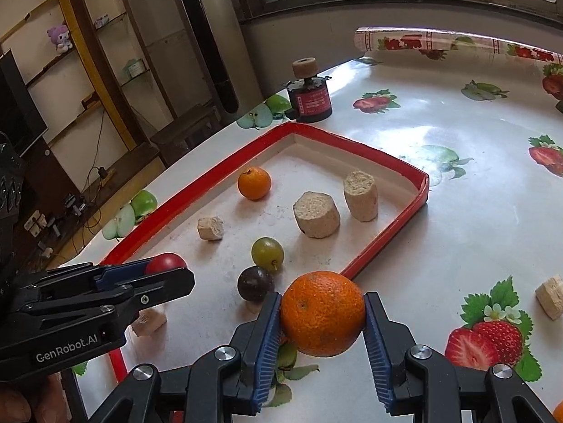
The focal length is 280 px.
If y coordinates were measured upward from the bottom edge of the photo, which of the green grape at x=268, y=254 or the dark jar would have the larger y?
The dark jar.
With a depth crop keeping only points farther than some threshold, which of the dark jar or the green grape at x=268, y=254 could be kept while the other is removed?
The dark jar.
With focus locked on the green grape at x=268, y=254, does the dark jar sit in front of the focus or behind the focus?
Behind the focus.
